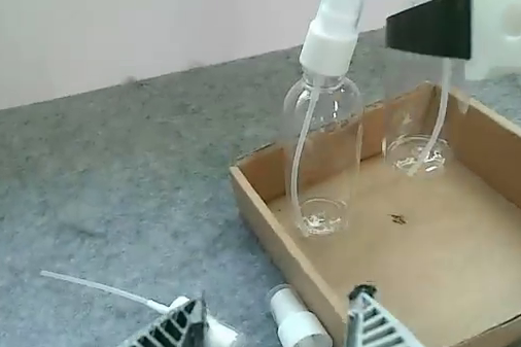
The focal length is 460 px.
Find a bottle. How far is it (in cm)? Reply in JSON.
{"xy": [324, 107], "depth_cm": 22.6}
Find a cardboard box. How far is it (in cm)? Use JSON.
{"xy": [459, 272], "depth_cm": 25.6}
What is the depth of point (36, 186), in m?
0.36
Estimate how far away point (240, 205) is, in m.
0.29
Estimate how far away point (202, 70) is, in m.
0.44
